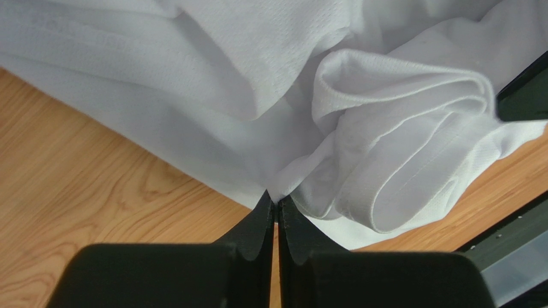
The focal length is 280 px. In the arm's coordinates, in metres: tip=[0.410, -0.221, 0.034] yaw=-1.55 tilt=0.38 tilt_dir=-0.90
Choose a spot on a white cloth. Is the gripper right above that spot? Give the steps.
White cloth: pixel (257, 63)
Going straight down, the gripper lands at: (271, 180)
Gap right in the picture: about -0.006 m
Gap up in the picture: about 0.066 m
Picture right, in the arm's axes = (cos(yaw), sin(yaw)) = (cos(-1.55), sin(-1.55)) = (0.021, -1.000)
Picture up, in the arm's axes = (-sin(yaw), cos(yaw)) = (1.000, 0.021)
Move = gap right * picture right + gap up * picture up = -0.006 * (0.021, -1.000) + 0.066 * (1.000, 0.021) = (0.066, 0.007) m
Target = tip + move = (0.410, -0.221) + (0.066, 0.007) = (0.476, -0.214) m
Length of the move = sqrt(0.066^2 + 0.007^2) = 0.066 m
Lined up (within 0.02 m)? 0.066 >= 0.02, so no
